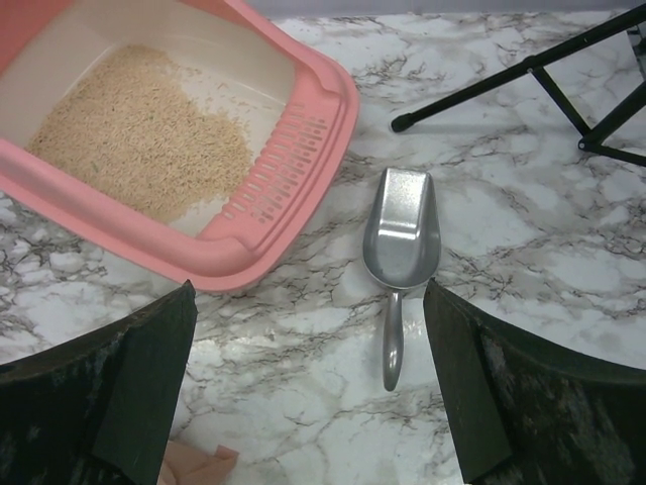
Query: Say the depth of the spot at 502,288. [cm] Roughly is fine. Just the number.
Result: 43
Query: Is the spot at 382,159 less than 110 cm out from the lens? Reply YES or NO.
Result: YES
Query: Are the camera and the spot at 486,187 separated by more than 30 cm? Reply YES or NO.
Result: YES
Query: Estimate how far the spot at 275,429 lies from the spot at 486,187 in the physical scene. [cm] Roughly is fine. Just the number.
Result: 36
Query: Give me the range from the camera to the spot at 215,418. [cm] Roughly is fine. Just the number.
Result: 39
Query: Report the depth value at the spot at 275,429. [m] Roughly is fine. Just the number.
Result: 0.39
